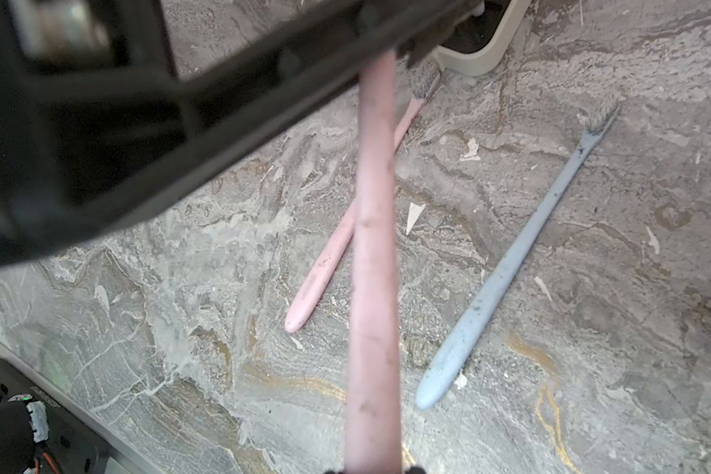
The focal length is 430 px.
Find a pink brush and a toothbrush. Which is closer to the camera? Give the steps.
Pink brush: at (317, 279), depth: about 28.9 cm
Toothbrush: at (459, 344), depth: about 24.2 cm
Comparison: 24.2 < 28.9
Closer: toothbrush
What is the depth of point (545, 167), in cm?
24.2
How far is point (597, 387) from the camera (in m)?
0.218
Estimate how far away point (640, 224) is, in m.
0.218
